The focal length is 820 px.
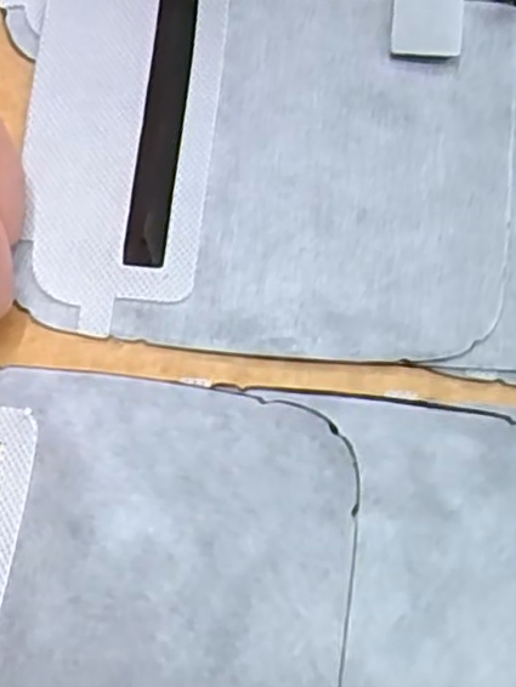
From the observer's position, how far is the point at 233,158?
0.708 ft

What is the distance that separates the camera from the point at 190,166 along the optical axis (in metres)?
0.214

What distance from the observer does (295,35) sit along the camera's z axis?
0.223m

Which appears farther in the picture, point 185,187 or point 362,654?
point 185,187

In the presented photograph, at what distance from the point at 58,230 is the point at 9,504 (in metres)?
0.071

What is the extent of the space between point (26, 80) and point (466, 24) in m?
0.124

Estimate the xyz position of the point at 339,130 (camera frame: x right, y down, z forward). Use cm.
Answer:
(2.2, -5.7, 21.7)

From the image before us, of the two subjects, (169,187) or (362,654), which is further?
(169,187)

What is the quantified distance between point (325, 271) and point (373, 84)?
5.4 cm

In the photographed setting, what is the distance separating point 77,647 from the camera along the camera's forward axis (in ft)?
0.621

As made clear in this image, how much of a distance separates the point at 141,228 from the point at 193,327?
2.9 centimetres

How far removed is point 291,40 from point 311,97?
0.060 ft

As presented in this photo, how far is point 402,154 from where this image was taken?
21.4 centimetres

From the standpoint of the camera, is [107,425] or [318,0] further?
[318,0]

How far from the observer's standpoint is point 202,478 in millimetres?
199

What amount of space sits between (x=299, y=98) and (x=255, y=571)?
0.123 meters

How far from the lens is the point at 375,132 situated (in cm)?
21.7

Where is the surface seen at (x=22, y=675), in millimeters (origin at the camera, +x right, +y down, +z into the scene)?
(-53, 75, 188)

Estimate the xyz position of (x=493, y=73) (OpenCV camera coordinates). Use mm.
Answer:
(64, -73, 218)

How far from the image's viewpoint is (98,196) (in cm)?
21.7

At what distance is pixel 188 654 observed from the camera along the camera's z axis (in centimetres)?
18.8
